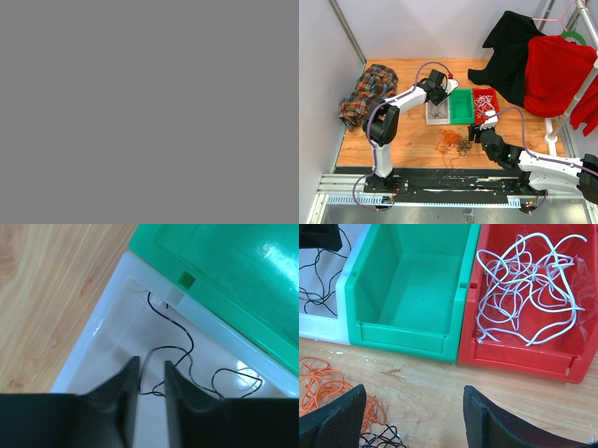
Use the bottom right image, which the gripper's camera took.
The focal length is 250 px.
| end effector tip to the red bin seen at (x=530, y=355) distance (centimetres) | 14.1 |
